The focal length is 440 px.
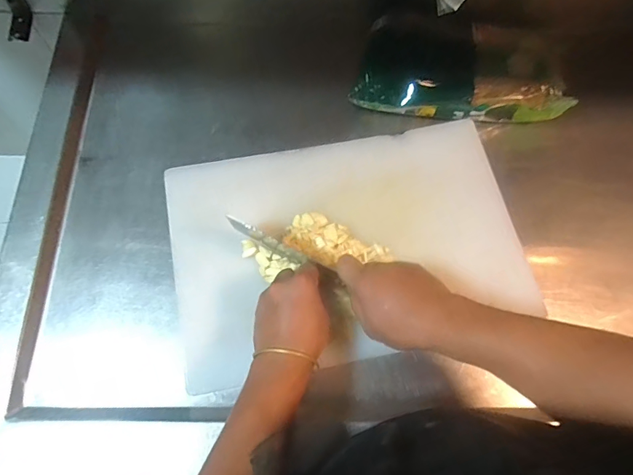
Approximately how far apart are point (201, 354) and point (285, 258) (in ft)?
0.53

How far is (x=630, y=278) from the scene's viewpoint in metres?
0.59

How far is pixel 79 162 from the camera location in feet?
2.02

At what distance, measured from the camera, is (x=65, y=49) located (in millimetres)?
687

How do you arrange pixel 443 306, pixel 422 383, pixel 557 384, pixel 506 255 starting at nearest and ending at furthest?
1. pixel 557 384
2. pixel 443 306
3. pixel 422 383
4. pixel 506 255

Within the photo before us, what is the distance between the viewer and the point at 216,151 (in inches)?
25.26

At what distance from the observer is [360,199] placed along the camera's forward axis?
59.3cm

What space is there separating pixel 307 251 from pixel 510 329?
0.26 m

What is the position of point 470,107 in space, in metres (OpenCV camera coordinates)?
(0.223, -0.189, 0.632)

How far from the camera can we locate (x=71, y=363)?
0.52 m

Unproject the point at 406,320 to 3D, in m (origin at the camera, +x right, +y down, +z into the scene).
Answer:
(0.089, 0.082, 0.428)

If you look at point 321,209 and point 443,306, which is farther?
point 321,209

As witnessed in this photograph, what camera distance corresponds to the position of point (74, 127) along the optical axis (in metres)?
0.63

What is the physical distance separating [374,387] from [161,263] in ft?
1.04

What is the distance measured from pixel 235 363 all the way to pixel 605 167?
1.938 ft

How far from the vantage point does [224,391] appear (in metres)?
0.53

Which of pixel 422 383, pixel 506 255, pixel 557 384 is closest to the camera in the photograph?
pixel 557 384

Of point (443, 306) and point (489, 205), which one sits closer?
point (443, 306)

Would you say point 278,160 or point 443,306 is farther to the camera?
point 278,160

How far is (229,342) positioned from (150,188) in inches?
9.45

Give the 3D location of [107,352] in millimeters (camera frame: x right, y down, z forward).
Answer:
(-258, 141, 536)

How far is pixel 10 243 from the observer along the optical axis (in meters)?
0.55

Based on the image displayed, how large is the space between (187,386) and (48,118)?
0.44 m
